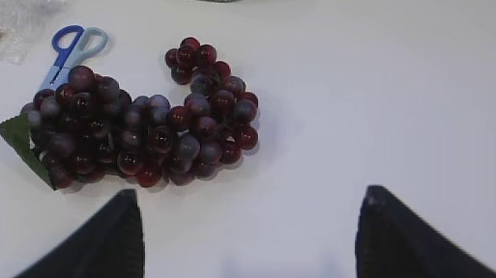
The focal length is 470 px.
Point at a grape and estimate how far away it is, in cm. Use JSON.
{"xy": [81, 78], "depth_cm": 33.2}
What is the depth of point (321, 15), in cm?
48.3
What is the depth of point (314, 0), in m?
0.498
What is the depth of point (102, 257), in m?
0.089
